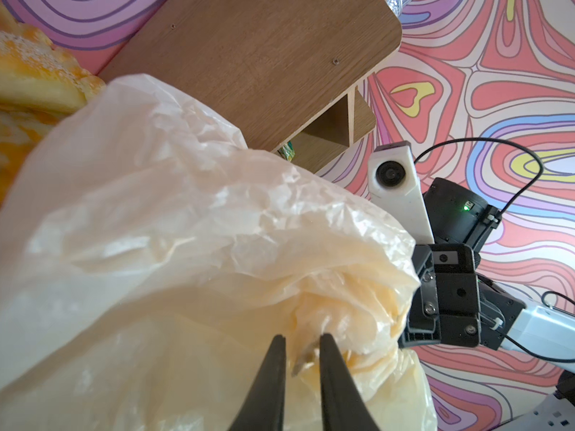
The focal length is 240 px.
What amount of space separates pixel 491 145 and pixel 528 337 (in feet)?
1.640

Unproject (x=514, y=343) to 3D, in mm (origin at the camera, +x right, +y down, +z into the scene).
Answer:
(247, 130, 247)

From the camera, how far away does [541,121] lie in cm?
53.8

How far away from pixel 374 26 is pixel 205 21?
235mm

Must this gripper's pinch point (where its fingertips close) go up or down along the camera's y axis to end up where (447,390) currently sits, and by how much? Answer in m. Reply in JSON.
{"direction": "down", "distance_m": 0.384}

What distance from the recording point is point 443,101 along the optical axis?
23.60 inches

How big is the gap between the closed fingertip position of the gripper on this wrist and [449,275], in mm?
140

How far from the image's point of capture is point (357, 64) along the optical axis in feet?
0.964

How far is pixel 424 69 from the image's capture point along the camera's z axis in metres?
0.613

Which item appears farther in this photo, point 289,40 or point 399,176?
point 289,40

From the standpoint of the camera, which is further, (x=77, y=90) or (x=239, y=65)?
(x=239, y=65)

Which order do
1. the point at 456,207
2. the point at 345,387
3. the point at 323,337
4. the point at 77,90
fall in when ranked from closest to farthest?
the point at 345,387 < the point at 323,337 < the point at 456,207 < the point at 77,90

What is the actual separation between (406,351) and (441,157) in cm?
61.0

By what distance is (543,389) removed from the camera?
1.821 feet

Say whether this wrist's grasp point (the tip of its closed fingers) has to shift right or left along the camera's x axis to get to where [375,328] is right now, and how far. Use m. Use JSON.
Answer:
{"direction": "right", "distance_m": 0.032}

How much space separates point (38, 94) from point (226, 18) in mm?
235

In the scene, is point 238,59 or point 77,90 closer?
point 77,90

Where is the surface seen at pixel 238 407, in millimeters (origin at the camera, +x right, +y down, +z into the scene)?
(-19, 72, 99)

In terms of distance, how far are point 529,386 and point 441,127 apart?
64.6cm

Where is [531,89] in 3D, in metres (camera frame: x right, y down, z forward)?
(0.597, -0.287, 0.543)

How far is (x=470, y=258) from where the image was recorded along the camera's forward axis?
0.170m

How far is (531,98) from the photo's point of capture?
21.37 inches

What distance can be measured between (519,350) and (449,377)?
1.566ft

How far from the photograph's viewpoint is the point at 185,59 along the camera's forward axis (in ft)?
1.172

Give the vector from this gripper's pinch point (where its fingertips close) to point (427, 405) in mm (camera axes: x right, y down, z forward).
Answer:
(71, 48, 33)

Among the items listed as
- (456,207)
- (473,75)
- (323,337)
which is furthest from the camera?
(473,75)

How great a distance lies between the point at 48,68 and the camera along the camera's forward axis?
8.96 inches
